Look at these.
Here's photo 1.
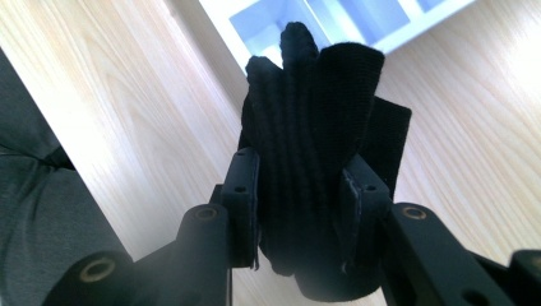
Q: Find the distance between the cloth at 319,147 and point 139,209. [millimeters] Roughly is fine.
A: 214 mm
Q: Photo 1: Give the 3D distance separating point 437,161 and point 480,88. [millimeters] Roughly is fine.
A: 80 mm
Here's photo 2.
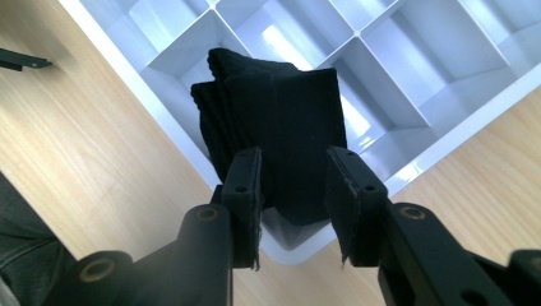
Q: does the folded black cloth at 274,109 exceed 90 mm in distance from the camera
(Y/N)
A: Y
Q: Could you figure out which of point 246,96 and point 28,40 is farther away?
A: point 28,40
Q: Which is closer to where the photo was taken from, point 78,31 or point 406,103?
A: point 406,103
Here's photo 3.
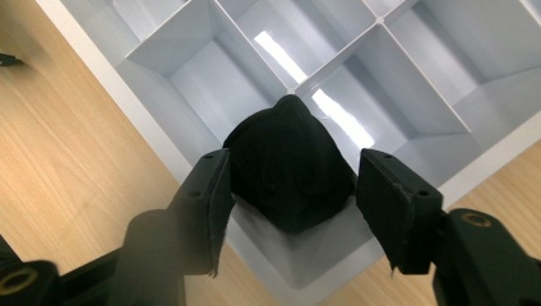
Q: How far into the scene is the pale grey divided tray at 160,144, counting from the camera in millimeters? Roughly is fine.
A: 123 mm
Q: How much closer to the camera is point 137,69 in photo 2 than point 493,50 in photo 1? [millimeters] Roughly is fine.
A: 99 mm
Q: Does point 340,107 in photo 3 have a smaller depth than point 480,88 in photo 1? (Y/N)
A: Y
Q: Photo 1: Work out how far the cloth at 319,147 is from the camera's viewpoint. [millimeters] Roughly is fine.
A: 91 mm
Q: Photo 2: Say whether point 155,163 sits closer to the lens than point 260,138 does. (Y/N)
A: N
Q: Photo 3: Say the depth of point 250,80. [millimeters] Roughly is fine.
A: 197 mm
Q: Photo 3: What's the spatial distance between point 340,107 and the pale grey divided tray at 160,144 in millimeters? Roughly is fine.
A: 126 mm
